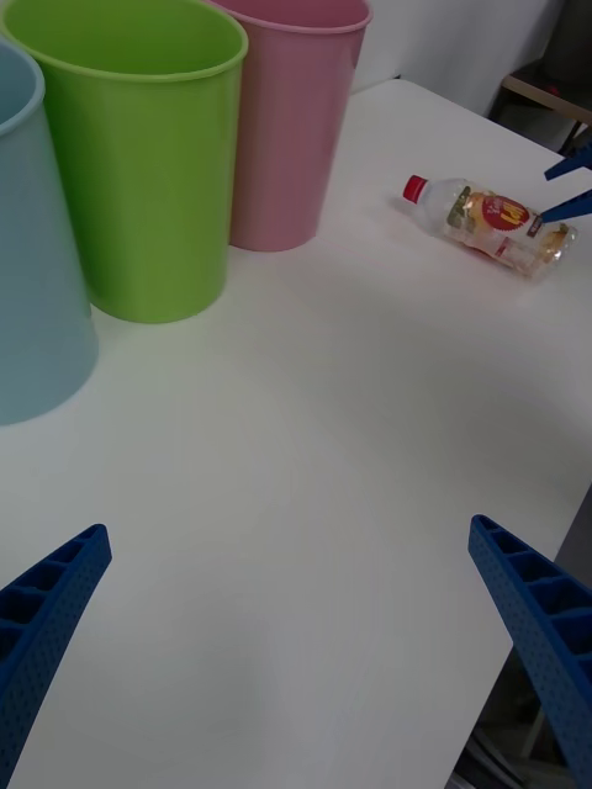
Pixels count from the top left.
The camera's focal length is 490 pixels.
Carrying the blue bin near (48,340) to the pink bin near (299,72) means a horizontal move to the right in the frame.
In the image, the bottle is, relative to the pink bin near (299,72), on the right.
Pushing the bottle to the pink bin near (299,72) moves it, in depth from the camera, closer
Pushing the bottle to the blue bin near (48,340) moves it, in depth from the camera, closer
